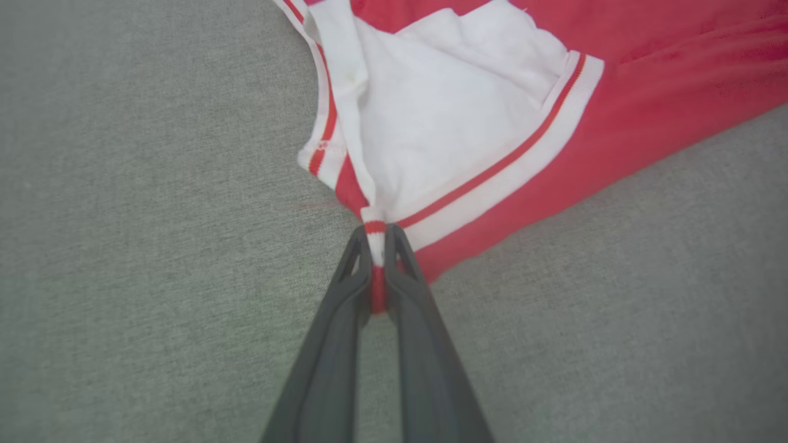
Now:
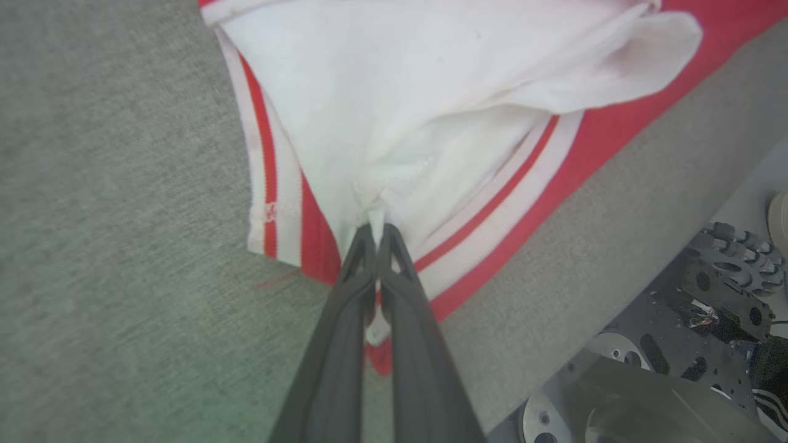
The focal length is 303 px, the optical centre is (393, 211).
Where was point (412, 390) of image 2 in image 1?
on the gripper
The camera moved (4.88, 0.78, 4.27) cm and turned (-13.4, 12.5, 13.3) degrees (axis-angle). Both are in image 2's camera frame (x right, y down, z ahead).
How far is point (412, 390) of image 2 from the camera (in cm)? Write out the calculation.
Match in image 1: it moves with the camera, so can't triangulate
Estimated depth ≈ 5.6 cm
